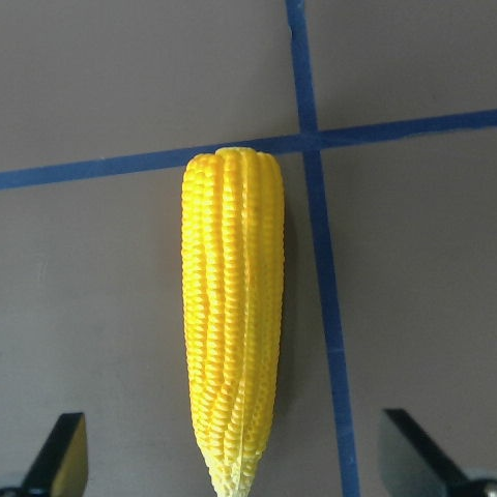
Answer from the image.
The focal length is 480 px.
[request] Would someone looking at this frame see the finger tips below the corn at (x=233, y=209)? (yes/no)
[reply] Yes
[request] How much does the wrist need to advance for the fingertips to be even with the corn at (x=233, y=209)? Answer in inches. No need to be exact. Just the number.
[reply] 3
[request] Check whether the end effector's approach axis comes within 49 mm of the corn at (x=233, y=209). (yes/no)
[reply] No
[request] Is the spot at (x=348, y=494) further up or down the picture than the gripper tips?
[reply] Down
